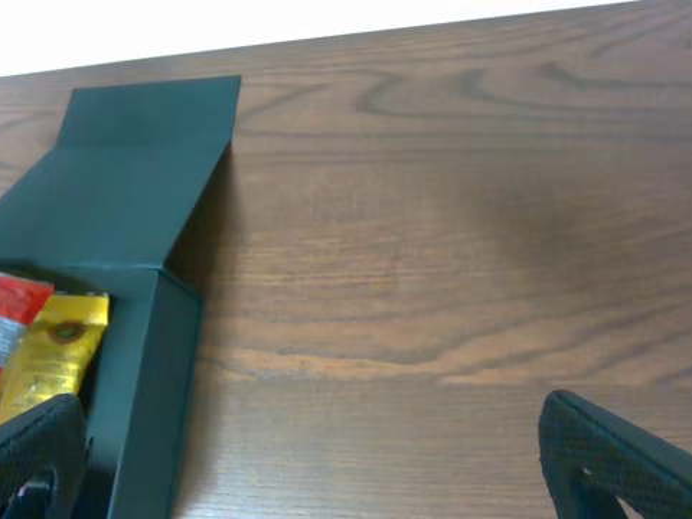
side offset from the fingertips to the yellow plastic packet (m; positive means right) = -0.21
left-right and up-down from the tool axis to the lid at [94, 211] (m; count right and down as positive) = [-0.18, 0.06]
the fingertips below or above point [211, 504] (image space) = above
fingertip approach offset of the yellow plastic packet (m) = 0.23
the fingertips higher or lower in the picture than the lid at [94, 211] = lower
